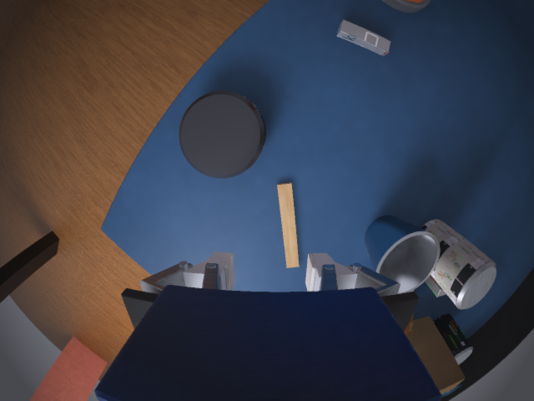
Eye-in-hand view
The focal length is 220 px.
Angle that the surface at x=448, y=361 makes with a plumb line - 0 deg
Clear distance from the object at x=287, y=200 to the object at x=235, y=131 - 3.6 cm
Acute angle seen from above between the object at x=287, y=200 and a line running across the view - 82 deg
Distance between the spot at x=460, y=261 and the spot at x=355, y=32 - 26.8 cm
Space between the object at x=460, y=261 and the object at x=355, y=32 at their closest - 22.1 cm
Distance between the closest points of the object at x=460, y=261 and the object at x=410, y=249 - 0.8 cm
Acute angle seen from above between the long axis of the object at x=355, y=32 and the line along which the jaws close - 16 deg
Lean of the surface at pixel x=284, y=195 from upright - 90 deg
